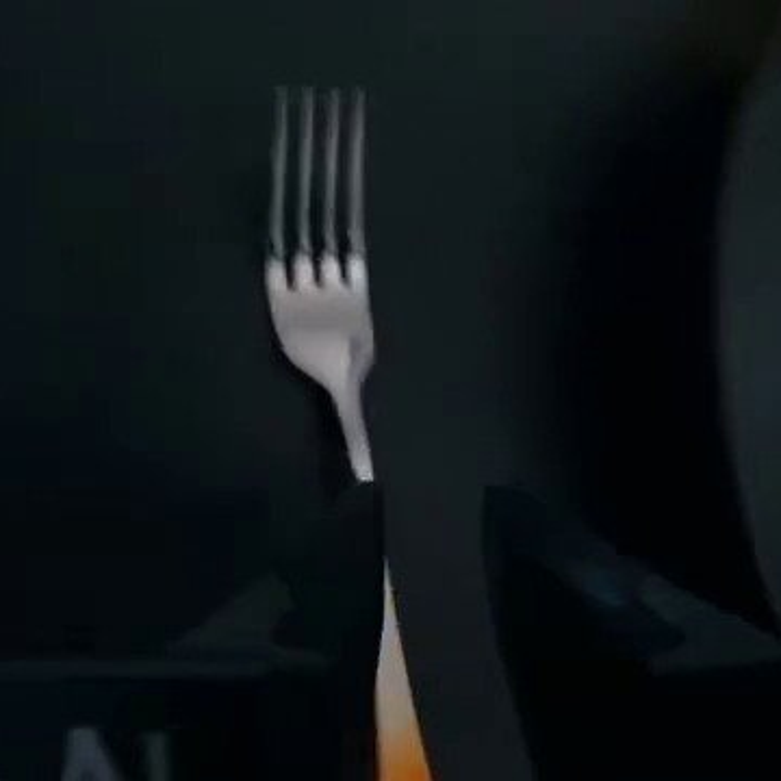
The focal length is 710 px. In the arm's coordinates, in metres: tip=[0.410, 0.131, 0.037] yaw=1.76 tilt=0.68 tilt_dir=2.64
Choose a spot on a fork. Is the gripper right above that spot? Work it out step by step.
Fork: pixel (322, 259)
Where the gripper would land: (348, 517)
Error right in the image ≈ -0.007 m
Error up in the image ≈ 0.052 m
Image right, in the arm's axes = (cos(yaw), sin(yaw)) = (cos(1.76), sin(1.76)) = (-0.188, 0.982)
Image up, in the arm's axes = (-sin(yaw), cos(yaw)) = (-0.982, -0.188)
Move = error right × image right + error up × image up = -0.007 × (-0.188, 0.982) + 0.052 × (-0.982, -0.188) = (-0.050, -0.017) m
Goal = tip + move = (0.410, 0.131) + (-0.050, -0.017) = (0.360, 0.114) m
Distance to move = √((-0.050)² + (-0.017)²) = 0.053 m
Lined up (within 0.02 m)? 0.053 ≥ 0.02, so no
